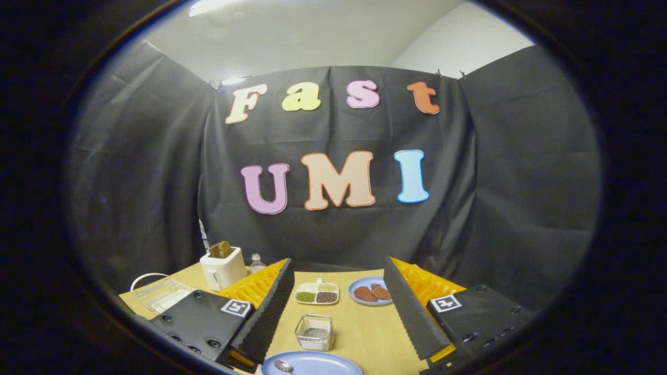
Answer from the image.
[INFO] the surface at (287, 200) distance to camera (centimeters): 94
[INFO] which farther the surface at (268, 103) or the surface at (492, 165): surface at (268, 103)
[INFO] sensor-to-surface at (310, 213) distance (centimeters): 93
[INFO] the surface at (282, 221) observed depth (centimeters): 94
[INFO] the surface at (186, 164) camera distance (centimeters): 88
[INFO] dist the surface at (367, 320) to the surface at (282, 221) (centimeters): 70
